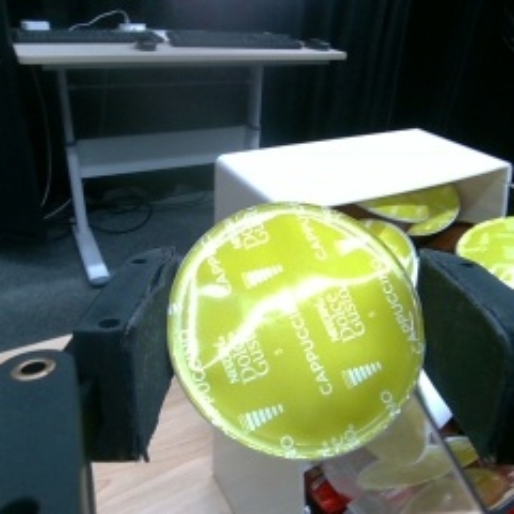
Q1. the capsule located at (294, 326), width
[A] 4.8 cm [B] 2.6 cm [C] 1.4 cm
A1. [A] 4.8 cm

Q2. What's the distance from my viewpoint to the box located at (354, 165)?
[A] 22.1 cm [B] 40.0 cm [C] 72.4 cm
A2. [A] 22.1 cm

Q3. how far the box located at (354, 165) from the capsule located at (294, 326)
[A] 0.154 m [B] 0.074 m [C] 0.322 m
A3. [A] 0.154 m

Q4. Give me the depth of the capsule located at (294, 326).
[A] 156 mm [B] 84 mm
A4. [B] 84 mm

